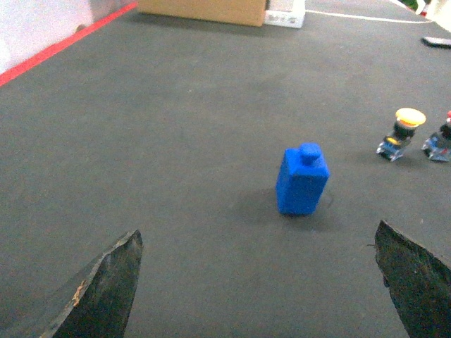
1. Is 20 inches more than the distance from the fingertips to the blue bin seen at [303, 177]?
yes
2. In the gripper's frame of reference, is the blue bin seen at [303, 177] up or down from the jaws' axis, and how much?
3.6 inches down
